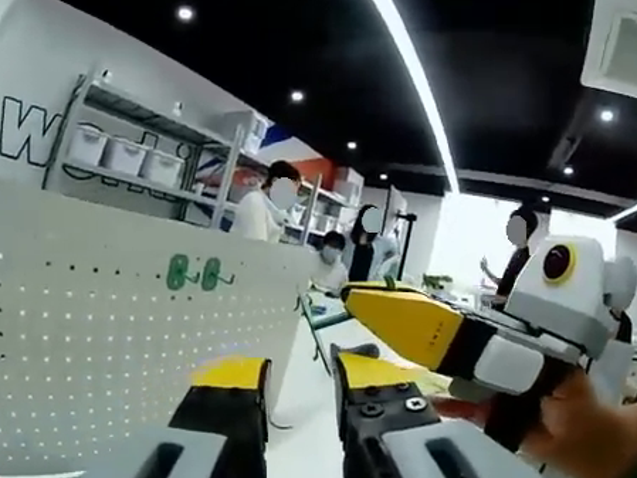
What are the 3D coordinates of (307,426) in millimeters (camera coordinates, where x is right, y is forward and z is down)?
(-17, 551, 400)

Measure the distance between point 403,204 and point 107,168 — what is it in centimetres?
233.0

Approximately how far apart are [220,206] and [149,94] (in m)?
1.323

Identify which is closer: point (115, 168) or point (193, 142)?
point (115, 168)

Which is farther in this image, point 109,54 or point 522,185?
point 522,185

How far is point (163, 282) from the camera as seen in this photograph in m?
0.306

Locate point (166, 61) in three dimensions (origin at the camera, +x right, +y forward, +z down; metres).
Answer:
(-1.491, 2.320, -1.747)

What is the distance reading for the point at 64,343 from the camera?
206 mm

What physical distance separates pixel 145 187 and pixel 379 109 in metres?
2.910

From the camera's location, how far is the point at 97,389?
0.786 ft

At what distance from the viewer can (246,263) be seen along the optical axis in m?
0.416

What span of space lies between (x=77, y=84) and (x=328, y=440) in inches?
110.52

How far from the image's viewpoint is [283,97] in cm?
355.6

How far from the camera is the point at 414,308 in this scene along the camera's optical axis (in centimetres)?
11.3

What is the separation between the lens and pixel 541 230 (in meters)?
4.594

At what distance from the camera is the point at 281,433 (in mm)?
505

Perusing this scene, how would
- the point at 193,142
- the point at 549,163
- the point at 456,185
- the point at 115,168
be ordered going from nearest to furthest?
1. the point at 115,168
2. the point at 193,142
3. the point at 549,163
4. the point at 456,185
